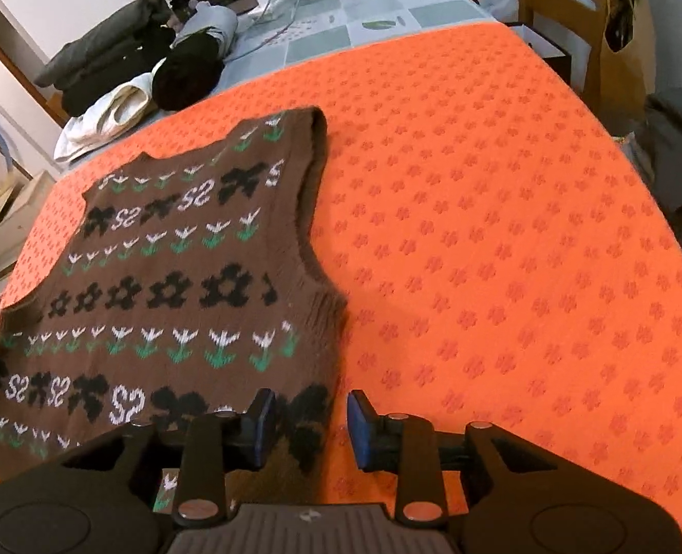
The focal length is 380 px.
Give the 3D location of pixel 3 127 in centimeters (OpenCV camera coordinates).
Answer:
(-238.0, -116.6, 179.2)

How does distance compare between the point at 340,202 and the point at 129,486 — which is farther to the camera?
the point at 340,202

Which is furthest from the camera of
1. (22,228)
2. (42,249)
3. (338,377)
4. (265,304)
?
(22,228)

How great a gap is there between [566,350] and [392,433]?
0.464ft

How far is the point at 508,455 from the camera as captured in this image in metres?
0.074

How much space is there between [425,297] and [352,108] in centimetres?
22.7

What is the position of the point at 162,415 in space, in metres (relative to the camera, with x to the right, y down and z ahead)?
(-0.117, 0.090, 0.221)

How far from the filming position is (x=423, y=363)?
0.208m

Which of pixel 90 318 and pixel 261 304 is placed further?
pixel 90 318

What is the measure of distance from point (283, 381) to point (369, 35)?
1.574 ft

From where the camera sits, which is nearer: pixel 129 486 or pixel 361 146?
pixel 129 486

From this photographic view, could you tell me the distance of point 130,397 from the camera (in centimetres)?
23.7

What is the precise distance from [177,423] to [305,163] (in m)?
0.220

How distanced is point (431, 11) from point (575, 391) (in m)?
0.550

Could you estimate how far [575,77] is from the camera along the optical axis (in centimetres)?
77.5

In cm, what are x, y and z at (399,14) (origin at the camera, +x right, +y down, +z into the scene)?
(9.8, -40.7, 48.7)

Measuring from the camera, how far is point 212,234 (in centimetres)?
29.9

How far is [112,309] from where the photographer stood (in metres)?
0.291

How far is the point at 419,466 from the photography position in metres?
0.069

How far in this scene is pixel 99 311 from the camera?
297mm

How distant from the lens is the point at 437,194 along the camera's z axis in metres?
0.268

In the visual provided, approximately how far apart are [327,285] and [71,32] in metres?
1.399

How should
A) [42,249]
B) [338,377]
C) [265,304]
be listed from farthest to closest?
[42,249], [265,304], [338,377]
